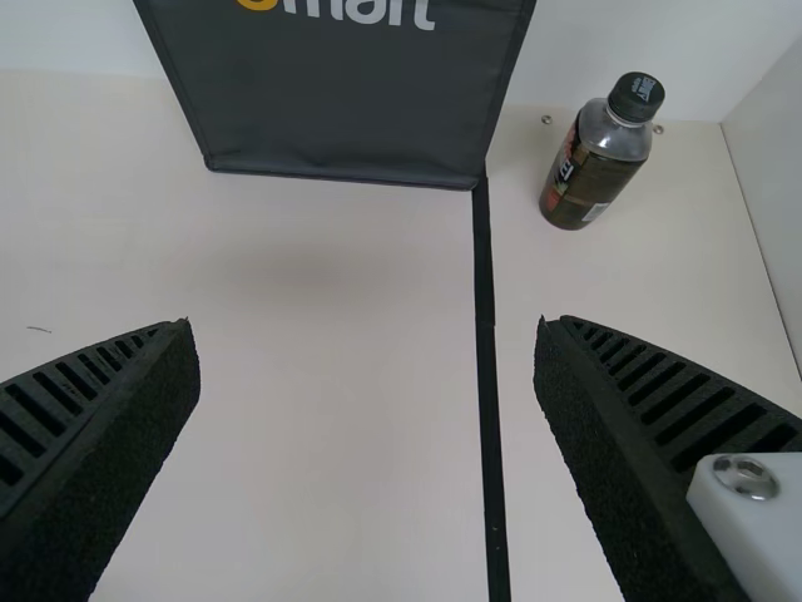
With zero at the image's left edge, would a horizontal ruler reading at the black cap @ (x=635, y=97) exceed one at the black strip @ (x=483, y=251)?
yes
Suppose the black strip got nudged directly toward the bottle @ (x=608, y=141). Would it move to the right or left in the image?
right
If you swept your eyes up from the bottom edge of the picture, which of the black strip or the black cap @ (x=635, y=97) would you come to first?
the black strip
